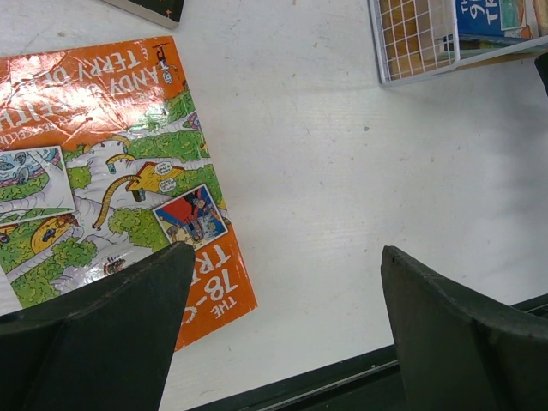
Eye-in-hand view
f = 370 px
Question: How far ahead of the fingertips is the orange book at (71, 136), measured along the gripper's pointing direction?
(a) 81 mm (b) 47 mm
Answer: a

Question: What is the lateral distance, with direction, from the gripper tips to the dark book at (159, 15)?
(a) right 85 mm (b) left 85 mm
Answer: b

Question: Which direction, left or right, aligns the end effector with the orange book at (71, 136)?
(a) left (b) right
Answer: a

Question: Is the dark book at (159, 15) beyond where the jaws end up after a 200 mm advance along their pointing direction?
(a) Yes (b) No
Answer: b

